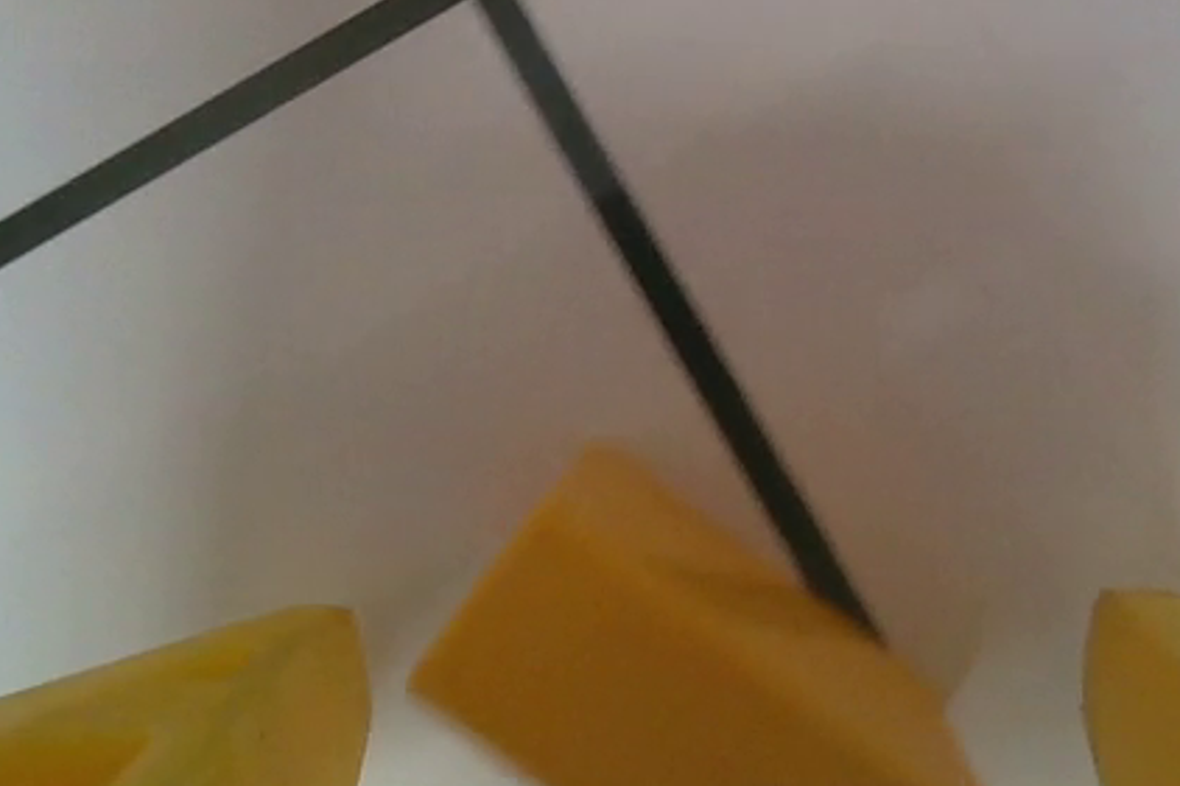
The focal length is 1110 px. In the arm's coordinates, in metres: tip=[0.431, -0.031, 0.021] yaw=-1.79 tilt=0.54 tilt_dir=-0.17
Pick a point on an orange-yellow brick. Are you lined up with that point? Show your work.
Orange-yellow brick: at (703, 703)
Going straight down, the gripper lands at: (719, 660)
Offset right in the image: about -0.001 m
Offset up in the image: about 0.004 m
Image right, in the arm's axes = (cos(yaw), sin(yaw)) = (cos(-1.79), sin(-1.79)) = (-0.217, -0.976)
Image up, in the arm's axes = (-sin(yaw), cos(yaw)) = (0.976, -0.217)
Move = offset right * image right + offset up * image up = -0.001 * (-0.217, -0.976) + 0.004 * (0.976, -0.217) = (0.004, 0.000) m
New position = tip + move = (0.431, -0.031) + (0.004, 0.000) = (0.435, -0.031) m
Distance to move = sqrt(0.004^2 + 0.000^2) = 0.004 m
Lined up (within 0.02 m)? 0.004 < 0.02, so yes
